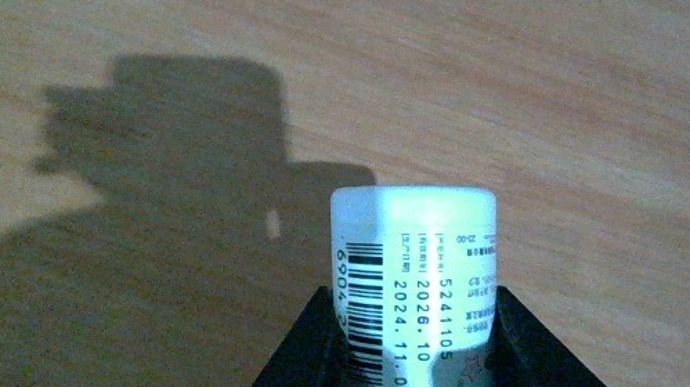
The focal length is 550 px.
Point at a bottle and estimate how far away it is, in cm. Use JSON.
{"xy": [414, 248], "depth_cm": 8.5}
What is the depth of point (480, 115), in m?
0.18
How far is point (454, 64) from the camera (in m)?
0.19
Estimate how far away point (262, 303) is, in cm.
13.5
